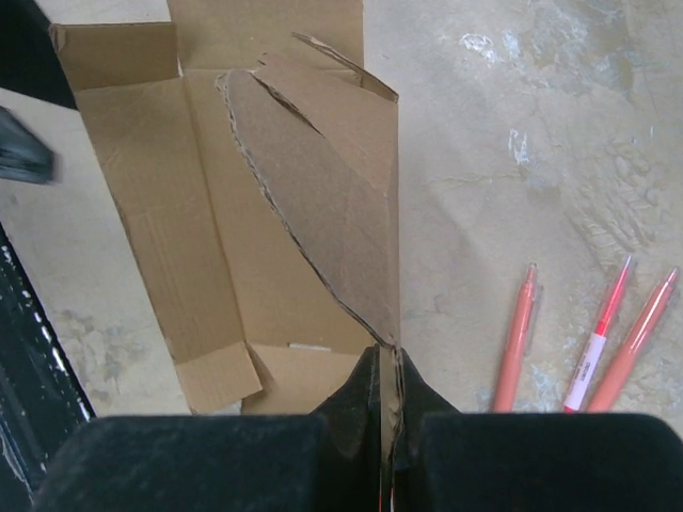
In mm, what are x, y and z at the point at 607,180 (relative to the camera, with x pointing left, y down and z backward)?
(-171, -49, -281)

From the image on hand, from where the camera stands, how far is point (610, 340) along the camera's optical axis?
10.72 inches

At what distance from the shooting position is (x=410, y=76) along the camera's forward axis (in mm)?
318

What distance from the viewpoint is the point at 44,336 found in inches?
14.46

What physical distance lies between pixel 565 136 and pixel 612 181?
42 millimetres

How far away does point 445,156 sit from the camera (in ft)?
1.009

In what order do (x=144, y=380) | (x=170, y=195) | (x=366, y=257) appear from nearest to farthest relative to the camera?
(x=366, y=257), (x=170, y=195), (x=144, y=380)

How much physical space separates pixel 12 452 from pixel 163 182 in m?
0.262

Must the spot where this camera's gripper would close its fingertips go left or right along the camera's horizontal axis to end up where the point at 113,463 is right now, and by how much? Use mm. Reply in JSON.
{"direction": "left", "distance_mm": 31}

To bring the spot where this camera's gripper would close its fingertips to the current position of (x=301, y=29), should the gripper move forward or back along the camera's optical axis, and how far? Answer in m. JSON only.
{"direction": "forward", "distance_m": 0.058}

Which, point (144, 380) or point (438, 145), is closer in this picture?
point (438, 145)

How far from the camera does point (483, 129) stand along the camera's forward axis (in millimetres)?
303

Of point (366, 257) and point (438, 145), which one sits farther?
point (438, 145)

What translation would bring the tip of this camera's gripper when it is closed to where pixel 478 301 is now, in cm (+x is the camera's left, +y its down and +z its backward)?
(-7.5, 0.1, -14.8)

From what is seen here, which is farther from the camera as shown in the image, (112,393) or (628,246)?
(112,393)

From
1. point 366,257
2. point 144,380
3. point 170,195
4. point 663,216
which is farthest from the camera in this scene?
point 144,380

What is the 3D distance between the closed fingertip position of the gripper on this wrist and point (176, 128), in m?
0.155

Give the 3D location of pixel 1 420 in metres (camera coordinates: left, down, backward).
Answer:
(0.248, 0.122, -0.366)

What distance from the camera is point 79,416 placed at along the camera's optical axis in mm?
355

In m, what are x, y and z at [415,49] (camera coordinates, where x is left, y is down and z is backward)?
(-0.052, -0.143, -0.318)

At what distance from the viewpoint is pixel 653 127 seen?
27.6 cm

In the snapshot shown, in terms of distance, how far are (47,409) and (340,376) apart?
22.3cm

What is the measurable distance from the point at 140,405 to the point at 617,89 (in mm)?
394

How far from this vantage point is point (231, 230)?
0.267 meters

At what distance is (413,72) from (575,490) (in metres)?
0.323

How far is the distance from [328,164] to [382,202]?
0.016 meters

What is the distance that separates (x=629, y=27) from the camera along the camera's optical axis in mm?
285
